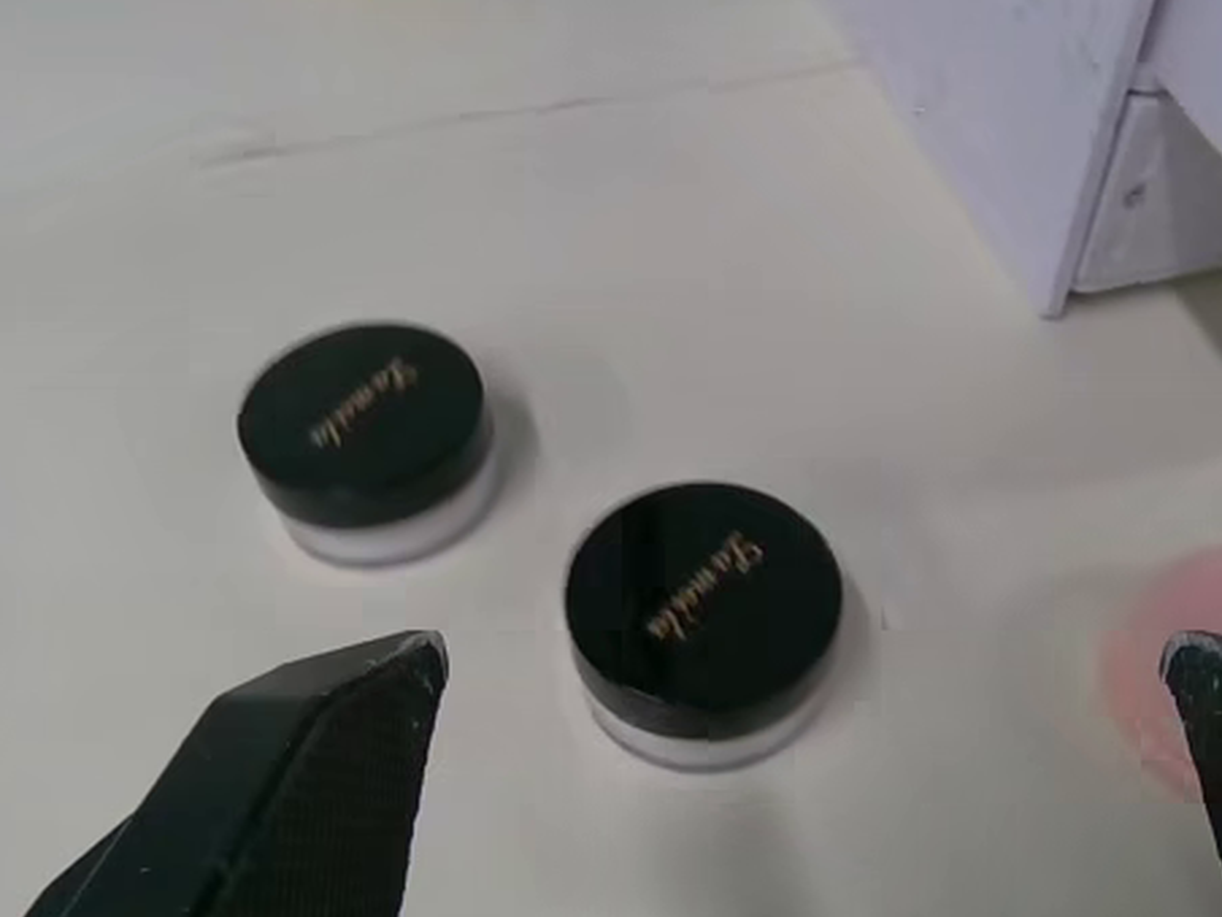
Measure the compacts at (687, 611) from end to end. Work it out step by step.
Actual size ≈ 5.4 cm
Endpoints: (566, 611), (842, 611)
Size in pixels = 842 − 566 = 276 px
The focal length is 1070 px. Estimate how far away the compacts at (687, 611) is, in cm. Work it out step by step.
Distance from the camera = focal length × actual size / size in pixels = 1070 × 5.4 / 276 = 20.9 cm
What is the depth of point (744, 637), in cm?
20.7
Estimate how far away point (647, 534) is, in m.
0.219
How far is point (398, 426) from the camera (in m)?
0.238
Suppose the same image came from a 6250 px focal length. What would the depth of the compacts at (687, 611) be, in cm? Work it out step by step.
Distance from the camera = focal length × actual size / size in pixels = 6250 × 5.4 / 276 = 122.3 cm
